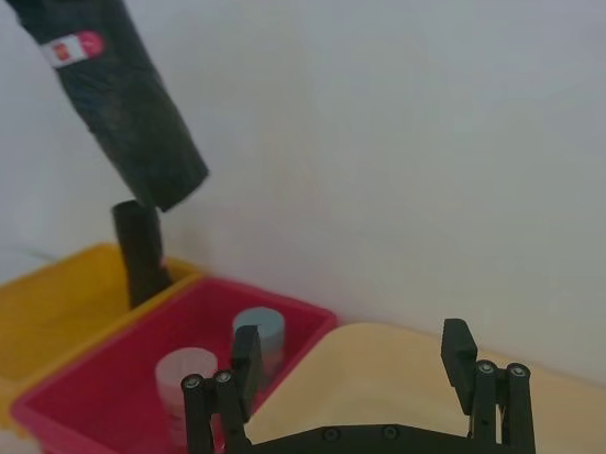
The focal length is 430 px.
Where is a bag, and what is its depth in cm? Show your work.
Pixel: (129, 119)
Endpoints: (76, 110), (152, 62)
Size in the image = √((152 - 76)² + (110 - 62)²) = 90 px
True size ≈ 4.4 cm
Distance = focal length × true size / size in the image = 430 × 4.4 / 90 = 21.0 cm
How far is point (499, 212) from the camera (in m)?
0.352
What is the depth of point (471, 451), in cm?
10.7
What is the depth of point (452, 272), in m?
0.394
